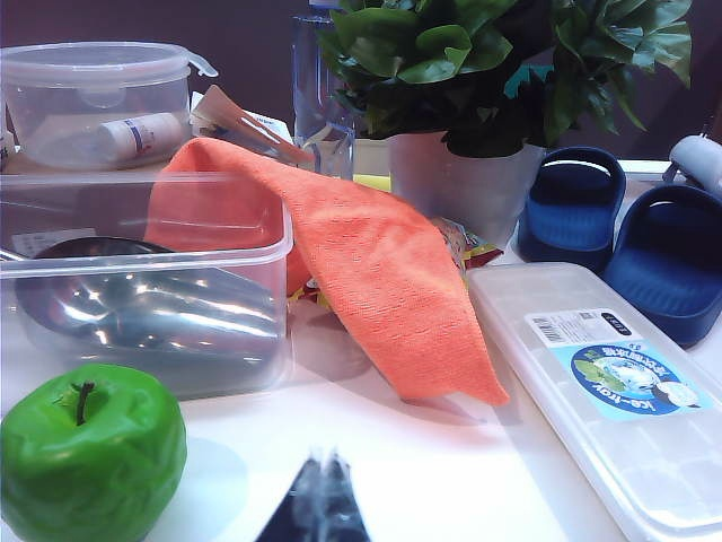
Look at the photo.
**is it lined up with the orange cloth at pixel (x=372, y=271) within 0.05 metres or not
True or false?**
false

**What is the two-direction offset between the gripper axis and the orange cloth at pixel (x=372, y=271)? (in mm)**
You'd move 8 millimetres right and 92 millimetres down.

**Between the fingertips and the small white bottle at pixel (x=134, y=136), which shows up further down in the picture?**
The fingertips are further down in the picture.

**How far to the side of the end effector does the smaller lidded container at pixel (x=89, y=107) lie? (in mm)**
Probably 216 millimetres left.

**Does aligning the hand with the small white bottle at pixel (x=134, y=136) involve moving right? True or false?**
false

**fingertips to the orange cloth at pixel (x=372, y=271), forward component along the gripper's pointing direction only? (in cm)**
Estimated 21.8 centimetres.

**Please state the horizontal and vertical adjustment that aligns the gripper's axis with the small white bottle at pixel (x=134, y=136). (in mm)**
Move 190 millimetres left and 47 millimetres down.

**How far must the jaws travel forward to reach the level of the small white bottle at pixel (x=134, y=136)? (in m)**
0.354 metres.

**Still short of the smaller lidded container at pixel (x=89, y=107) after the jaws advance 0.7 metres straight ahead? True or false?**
false

